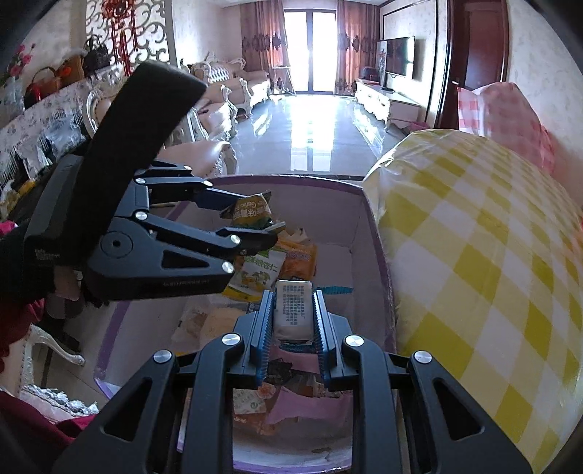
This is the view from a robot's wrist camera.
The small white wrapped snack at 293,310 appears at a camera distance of 4.6 in.
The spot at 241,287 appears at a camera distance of 10.3 in.
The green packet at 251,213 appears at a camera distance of 7.4 in.
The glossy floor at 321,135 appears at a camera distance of 97.6 in.
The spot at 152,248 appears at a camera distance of 3.8 in.
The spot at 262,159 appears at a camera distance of 81.5 in.
